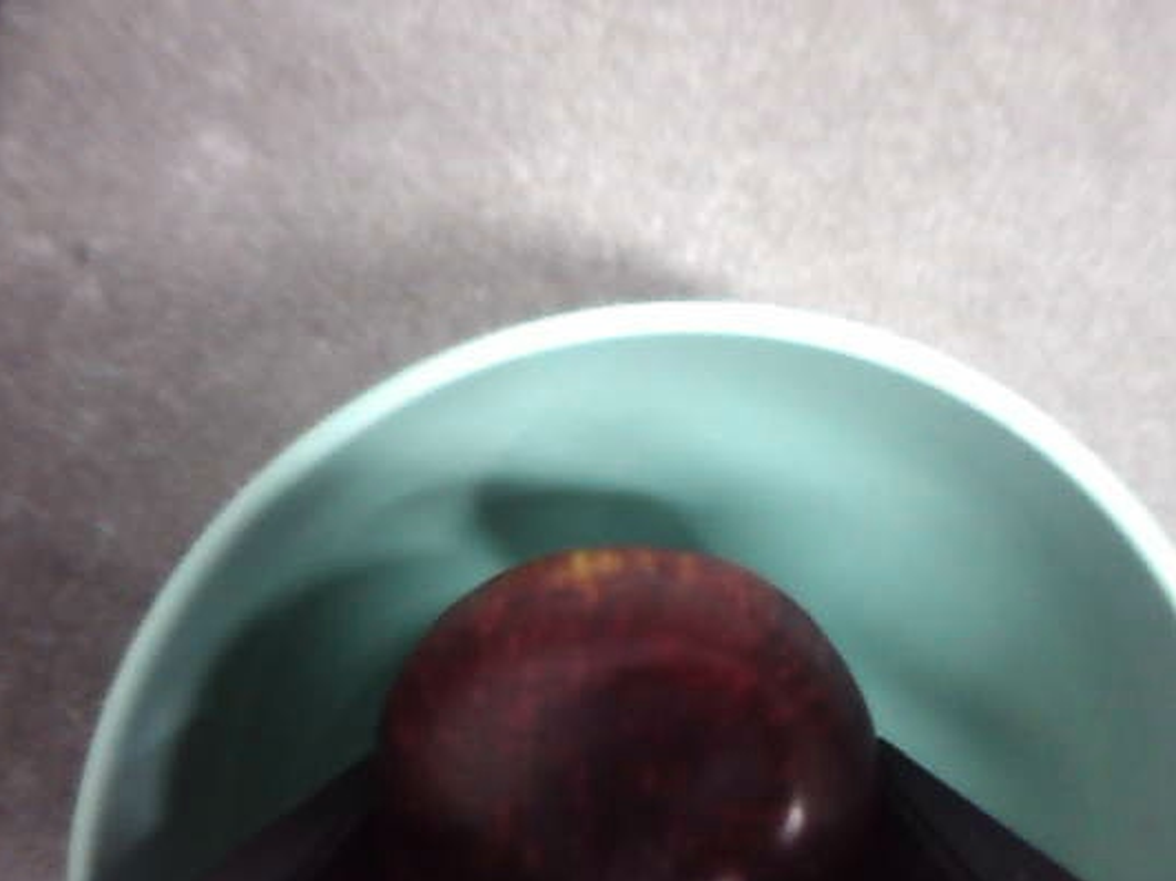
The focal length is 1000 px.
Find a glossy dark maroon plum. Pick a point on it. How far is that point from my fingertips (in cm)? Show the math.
Where the fingertips would meet: pixel (640, 774), depth ≈ 12.3 cm
Glossy dark maroon plum: pixel (627, 758), depth ≈ 9.1 cm
Ahead = object depth − fingertip depth = 9.1 − 12.3 = -3.2 cm
Right of the fingertips ≈ -0.1 cm
Down from the fingertips ≈ -0.9 cm
Total distance = √(ahead² + right² + down²) = √((-3.2)² + (-0.1)² + (-0.9)²) = 3.3 cm
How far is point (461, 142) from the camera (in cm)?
15.5
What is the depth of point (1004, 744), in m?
0.13
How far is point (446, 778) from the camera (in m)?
0.09
